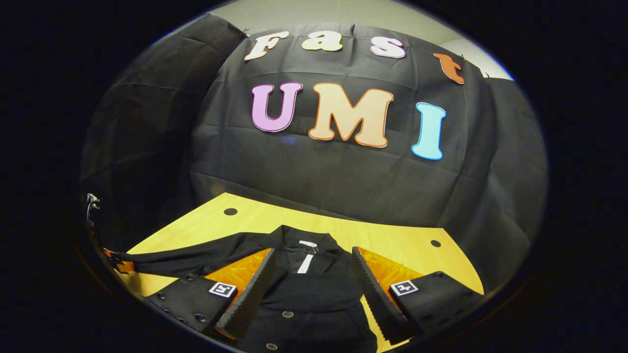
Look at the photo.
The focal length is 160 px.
the sleeve @ (186, 255) camera depth (millimeters)	291
closer: point (341, 145) or the table @ (392, 240)	table @ (392, 240)
farther from lens, point (388, 146) or point (207, 122)	point (207, 122)
point (231, 165) camera depth (millimeters)	850
point (223, 94) camera distance (millimeters)	715
the sleeve @ (186, 255) ↔ point (223, 94) distance (millimeters)	992
point (272, 176) depth (from camera) (millimeters)	818
